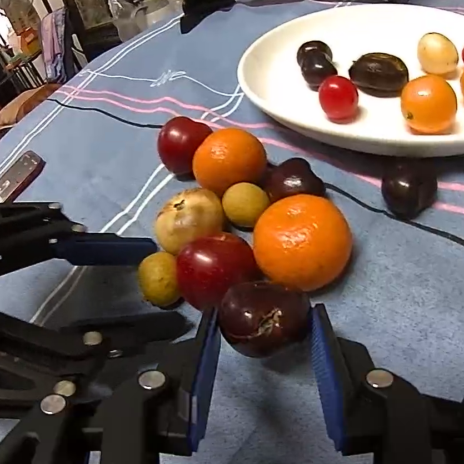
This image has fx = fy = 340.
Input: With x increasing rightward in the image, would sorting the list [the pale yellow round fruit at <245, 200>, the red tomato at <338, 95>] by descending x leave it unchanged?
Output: no
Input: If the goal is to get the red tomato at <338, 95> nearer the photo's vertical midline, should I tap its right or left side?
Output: right
